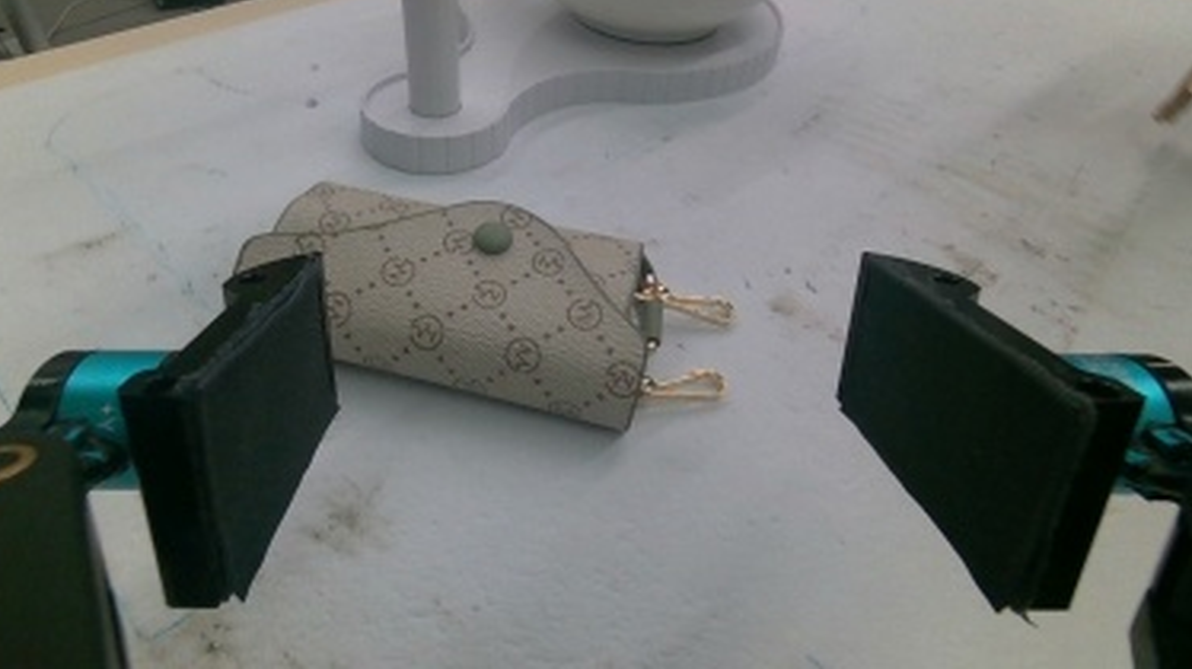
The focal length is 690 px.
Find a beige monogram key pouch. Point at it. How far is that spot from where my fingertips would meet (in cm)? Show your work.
Where the fingertips would meet: at (585, 332), depth ≈ 11.4 cm
Beige monogram key pouch: at (489, 304), depth ≈ 17.3 cm
Forward = object depth − fingertip depth = 17.3 − 11.4 = 5.9 cm
Right of the fingertips ≈ -1.9 cm
Down from the fingertips ≈ -0.3 cm
Total distance = √(forward² + right² + down²) = √(5.9² + (-1.9)² + (-0.3)²) = 6.2 cm
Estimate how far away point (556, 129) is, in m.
0.293
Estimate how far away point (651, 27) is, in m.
0.308
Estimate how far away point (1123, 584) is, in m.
0.156
